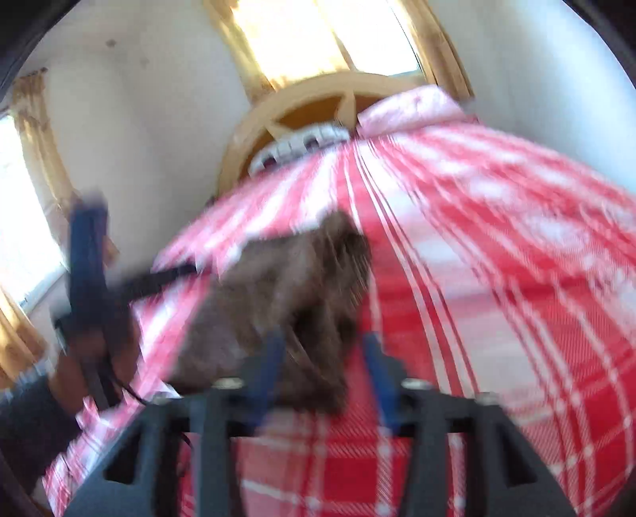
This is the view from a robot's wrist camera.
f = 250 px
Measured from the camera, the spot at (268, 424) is 15.1 cm away.
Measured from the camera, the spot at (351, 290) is 23.2 cm away.
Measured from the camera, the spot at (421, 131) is 92.8 cm away.
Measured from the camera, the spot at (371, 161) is 71.8 cm away.
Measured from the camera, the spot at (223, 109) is 149.9 cm away.
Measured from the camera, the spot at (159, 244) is 169.4 cm away.
